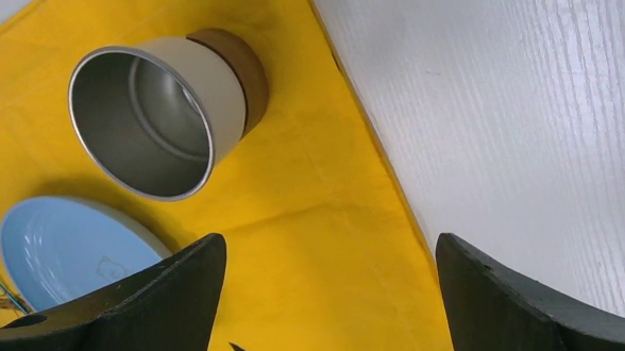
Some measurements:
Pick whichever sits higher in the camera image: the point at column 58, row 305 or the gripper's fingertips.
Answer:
In the camera image, the gripper's fingertips appear higher than the point at column 58, row 305.
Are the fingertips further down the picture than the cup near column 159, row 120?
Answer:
Yes.
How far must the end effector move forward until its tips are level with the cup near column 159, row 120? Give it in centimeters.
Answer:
The cup near column 159, row 120: 11 centimeters.
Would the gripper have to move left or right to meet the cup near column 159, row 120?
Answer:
Pretty sure it's left.
